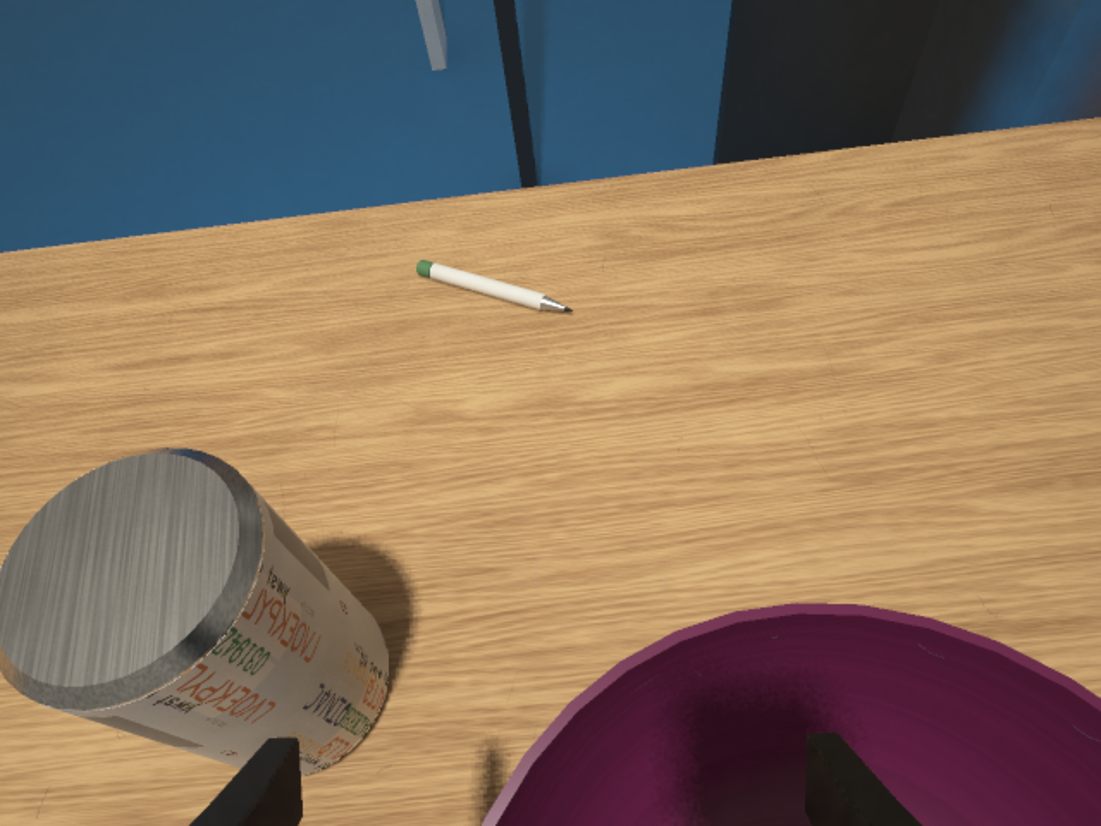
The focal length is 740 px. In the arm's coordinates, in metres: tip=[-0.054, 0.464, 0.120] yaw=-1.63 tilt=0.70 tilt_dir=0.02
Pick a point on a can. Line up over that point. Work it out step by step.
Can: at (188, 615)
Spot straight below the gripper: (584, 824)
Offset right in the image ≈ -0.083 m
Offset up in the image ≈ 0.036 m
Image right, in the arm's axes = (cos(yaw), sin(yaw)) = (cos(-1.63), sin(-1.63)) = (-0.059, -0.998)
Image up, in the arm's axes = (-sin(yaw), cos(yaw)) = (0.998, -0.059)
Move = offset right × image right + offset up × image up = -0.083 × (-0.059, -0.998) + 0.036 × (0.998, -0.059) = (0.041, 0.081) m
New position = tip + move = (-0.054, 0.464) + (0.041, 0.081) = (-0.013, 0.545) m
Distance to move = √(0.041² + 0.081²) = 0.091 m
Lined up already (within 0.02 m)? 0.091 ≥ 0.02, so no
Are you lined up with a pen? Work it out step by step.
Pen: at (489, 286)
Spot straight below the gripper: (584, 824)
Offset right in the image ≈ -0.040 m
Offset up in the image ≈ 0.237 m
Image right, in the arm's axes = (cos(yaw), sin(yaw)) = (cos(-1.63), sin(-1.63)) = (-0.059, -0.998)
Image up, in the arm's axes = (-sin(yaw), cos(yaw)) = (0.998, -0.059)
Move = offset right × image right + offset up × image up = -0.040 × (-0.059, -0.998) + 0.237 × (0.998, -0.059) = (0.239, 0.026) m
New position = tip + move = (-0.054, 0.464) + (0.239, 0.026) = (0.185, 0.490) m
Distance to move = √(0.239² + 0.026²) = 0.240 m
Lined up (within 0.02 m)? 0.240 ≥ 0.02, so no
